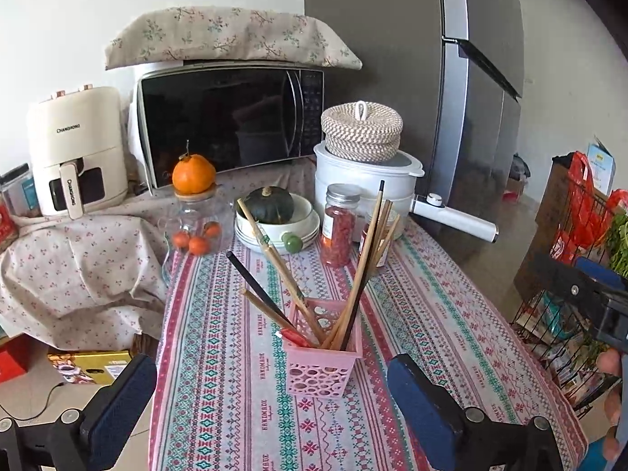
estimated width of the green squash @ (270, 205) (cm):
9.3
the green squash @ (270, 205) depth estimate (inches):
19.7
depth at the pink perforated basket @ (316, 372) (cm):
27.9
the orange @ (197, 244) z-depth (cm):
52.7
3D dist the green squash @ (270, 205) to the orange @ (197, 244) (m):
0.161
